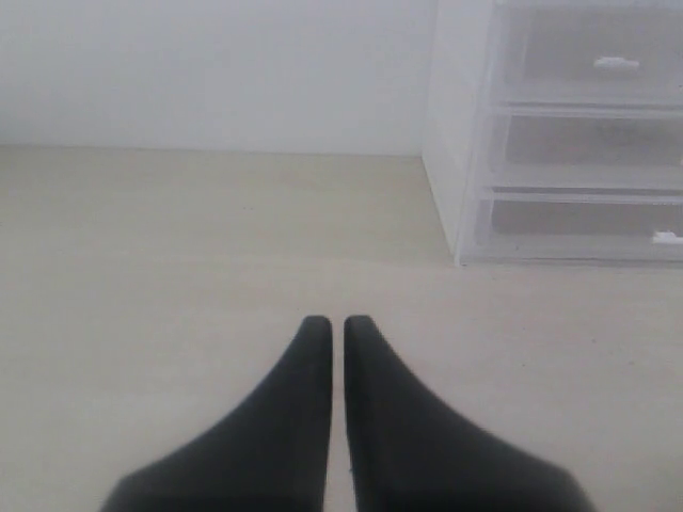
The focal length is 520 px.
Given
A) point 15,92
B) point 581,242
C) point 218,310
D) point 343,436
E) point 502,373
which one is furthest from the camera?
point 15,92

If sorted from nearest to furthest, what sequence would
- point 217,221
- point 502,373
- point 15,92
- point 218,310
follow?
point 502,373 < point 218,310 < point 217,221 < point 15,92

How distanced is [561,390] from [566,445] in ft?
0.146

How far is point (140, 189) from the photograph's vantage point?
60.1 cm

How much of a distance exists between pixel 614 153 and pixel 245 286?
0.322 meters

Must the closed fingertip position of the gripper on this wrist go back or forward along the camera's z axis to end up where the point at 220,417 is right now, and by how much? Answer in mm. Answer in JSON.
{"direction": "forward", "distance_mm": 212}

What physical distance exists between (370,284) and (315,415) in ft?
1.249

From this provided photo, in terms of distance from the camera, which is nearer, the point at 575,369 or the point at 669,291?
the point at 575,369

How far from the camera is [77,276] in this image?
1.499 ft

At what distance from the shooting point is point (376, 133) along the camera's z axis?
67.1 centimetres

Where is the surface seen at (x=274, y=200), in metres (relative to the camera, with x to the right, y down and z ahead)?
(-0.072, -0.036, 0.582)

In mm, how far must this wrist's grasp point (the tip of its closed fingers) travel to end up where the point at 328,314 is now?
300

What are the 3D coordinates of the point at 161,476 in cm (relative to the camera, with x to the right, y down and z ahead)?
(-1.9, 2.6, 5.6)

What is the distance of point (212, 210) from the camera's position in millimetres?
559

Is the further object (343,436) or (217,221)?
(217,221)

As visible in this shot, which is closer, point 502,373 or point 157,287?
point 502,373

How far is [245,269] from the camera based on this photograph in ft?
1.540

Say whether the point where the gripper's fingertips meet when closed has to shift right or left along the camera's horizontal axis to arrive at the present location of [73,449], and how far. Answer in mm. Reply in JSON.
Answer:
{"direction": "left", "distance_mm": 158}

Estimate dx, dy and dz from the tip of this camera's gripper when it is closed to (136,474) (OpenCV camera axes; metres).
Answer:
(-0.116, 0.105, 0.180)

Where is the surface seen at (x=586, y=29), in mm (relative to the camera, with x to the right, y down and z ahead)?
(175, -144, 376)

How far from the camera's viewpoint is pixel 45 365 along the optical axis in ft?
1.210

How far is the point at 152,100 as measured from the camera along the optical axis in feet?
2.164

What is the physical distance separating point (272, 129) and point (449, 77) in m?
0.251

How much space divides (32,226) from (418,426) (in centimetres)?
55.8

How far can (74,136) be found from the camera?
27.12 inches

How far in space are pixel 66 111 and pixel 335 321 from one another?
68.2cm

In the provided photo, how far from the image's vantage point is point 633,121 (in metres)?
0.410
